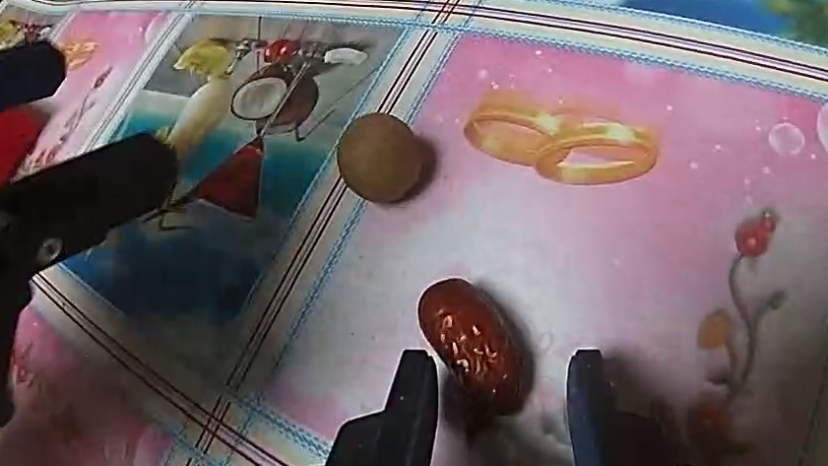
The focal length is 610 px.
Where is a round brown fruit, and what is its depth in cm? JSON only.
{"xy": [384, 159], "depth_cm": 14.6}
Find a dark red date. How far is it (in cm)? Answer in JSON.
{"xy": [474, 344], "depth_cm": 12.3}
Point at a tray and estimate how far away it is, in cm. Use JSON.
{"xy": [16, 137], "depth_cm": 22.2}
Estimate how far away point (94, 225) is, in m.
0.10
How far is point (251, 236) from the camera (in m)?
0.16
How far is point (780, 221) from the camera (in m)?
0.13
